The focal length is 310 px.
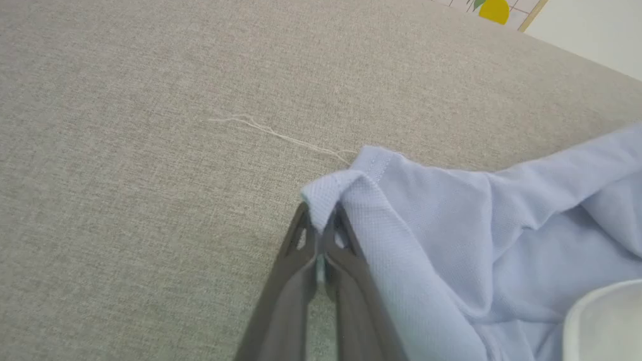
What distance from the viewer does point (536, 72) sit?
0.302 metres

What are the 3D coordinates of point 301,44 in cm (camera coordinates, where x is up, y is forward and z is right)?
(10.3, 23.3, -1.5)

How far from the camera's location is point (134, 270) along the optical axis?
0.129 m

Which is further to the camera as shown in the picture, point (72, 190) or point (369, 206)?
point (72, 190)

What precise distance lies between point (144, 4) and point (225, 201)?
0.182 m

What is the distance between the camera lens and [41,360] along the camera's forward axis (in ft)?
0.356

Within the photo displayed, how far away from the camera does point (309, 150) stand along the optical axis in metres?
0.181

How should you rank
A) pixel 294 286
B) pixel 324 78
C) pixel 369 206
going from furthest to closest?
pixel 324 78 > pixel 369 206 > pixel 294 286

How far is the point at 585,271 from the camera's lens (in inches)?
6.91

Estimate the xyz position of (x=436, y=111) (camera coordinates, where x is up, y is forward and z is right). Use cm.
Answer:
(5.0, 22.5, 8.3)

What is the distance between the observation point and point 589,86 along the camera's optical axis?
320 mm

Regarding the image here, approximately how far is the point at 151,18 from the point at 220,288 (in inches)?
7.95

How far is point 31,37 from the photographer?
0.187 metres

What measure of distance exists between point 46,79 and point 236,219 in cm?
14.4

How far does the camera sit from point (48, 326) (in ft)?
0.372

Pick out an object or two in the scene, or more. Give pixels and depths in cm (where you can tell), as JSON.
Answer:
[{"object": "garment", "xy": [347, 183], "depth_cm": 9.7}, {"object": "loose white thread", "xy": [278, 134]}]

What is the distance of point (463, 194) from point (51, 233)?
201 mm

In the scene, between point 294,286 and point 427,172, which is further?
point 427,172
